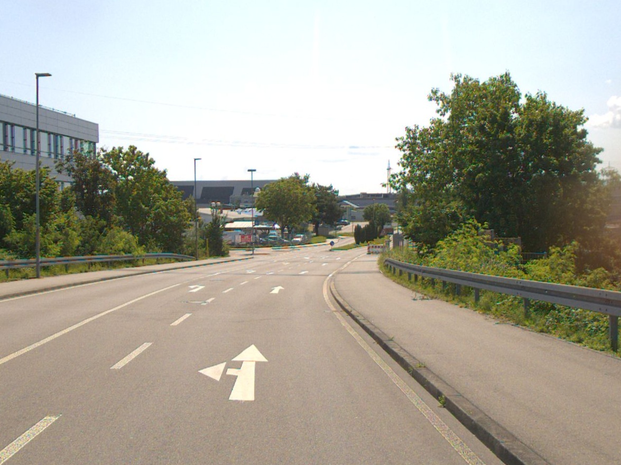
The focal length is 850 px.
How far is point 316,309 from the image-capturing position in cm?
2040

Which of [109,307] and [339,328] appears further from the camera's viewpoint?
[109,307]

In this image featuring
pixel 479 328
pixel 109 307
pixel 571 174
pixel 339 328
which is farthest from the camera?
pixel 571 174

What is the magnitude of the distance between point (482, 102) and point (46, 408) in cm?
3184

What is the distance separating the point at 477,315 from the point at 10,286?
16.9m

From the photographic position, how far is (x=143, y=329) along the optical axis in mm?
14985

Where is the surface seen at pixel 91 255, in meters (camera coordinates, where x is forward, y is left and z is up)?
(44.06, 11.46, -1.13)

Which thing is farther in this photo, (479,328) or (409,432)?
(479,328)

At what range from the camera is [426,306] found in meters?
19.0

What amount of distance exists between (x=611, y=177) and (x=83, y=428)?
3574cm

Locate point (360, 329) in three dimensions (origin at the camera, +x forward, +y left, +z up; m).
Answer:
(15.69, -0.91, -1.69)

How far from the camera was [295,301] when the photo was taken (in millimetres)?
23420

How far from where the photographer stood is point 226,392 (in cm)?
896

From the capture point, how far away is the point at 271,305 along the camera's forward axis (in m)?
21.7

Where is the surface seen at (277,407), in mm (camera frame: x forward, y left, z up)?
(8025, 311, -1581)

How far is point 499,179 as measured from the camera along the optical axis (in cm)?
3837

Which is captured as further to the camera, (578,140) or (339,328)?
(578,140)

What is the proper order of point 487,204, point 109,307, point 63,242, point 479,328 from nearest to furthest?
point 479,328
point 109,307
point 487,204
point 63,242

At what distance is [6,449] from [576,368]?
20.3 feet

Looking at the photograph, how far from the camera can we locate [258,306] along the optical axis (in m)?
21.1

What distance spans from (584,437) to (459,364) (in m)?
4.04

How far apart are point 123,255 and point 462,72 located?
22.5m

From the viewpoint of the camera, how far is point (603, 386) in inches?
331
